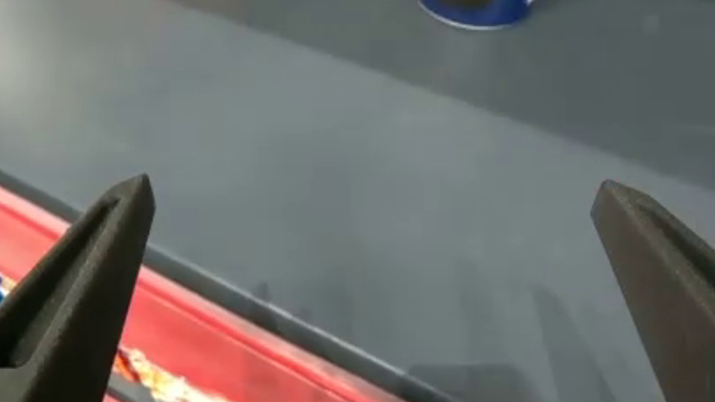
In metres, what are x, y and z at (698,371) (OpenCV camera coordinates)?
(0.054, 0.027, 0.092)

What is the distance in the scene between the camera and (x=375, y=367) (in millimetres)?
206

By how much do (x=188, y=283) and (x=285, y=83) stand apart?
0.389 ft

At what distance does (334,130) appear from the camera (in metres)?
0.279

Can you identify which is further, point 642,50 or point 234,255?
point 642,50

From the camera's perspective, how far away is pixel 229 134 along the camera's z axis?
0.901 ft

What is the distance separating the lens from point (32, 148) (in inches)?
10.42

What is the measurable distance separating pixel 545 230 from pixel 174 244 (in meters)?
0.156

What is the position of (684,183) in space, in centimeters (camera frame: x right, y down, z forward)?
(15.0, -0.8, 26.8)

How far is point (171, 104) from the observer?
28.6 cm

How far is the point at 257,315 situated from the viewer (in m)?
0.223

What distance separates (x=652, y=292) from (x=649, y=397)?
0.400 feet

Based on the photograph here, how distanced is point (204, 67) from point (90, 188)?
0.303 ft

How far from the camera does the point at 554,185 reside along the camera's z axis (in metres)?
0.264

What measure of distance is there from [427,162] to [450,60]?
78mm

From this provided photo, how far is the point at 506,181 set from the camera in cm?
26.4

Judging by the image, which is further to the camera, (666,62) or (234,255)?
(666,62)

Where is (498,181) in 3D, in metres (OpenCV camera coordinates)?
(0.064, -0.009, 0.264)

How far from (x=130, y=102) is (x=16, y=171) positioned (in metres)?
0.062

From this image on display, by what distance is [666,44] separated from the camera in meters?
0.332
